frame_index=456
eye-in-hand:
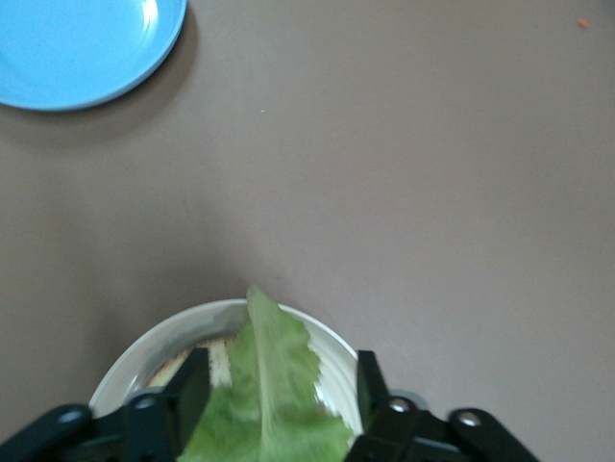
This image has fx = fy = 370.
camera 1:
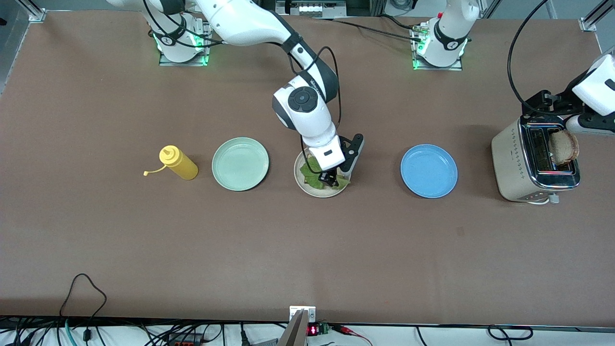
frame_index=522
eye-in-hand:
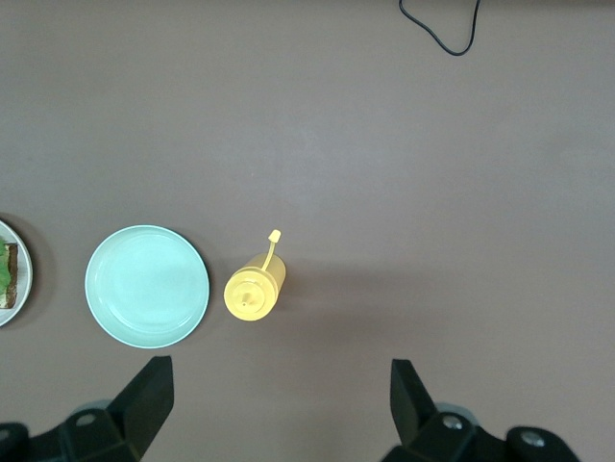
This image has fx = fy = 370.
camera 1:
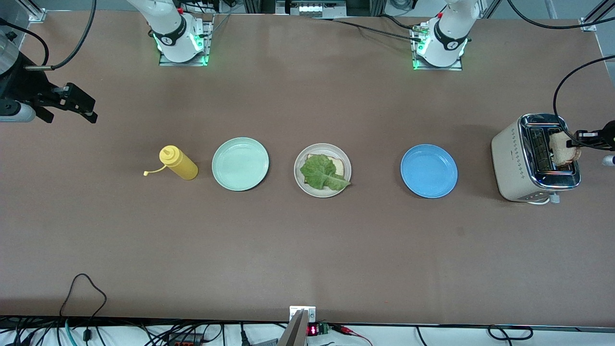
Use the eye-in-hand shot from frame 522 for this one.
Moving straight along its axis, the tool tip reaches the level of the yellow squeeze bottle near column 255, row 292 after 0.27 m.
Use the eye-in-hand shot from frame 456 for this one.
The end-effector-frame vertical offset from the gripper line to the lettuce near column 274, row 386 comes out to 0.03 m down.
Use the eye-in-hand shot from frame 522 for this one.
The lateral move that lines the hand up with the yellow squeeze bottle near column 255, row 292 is 0.05 m to the left.
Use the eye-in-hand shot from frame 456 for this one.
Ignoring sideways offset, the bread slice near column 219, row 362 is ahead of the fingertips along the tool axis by 0.08 m.
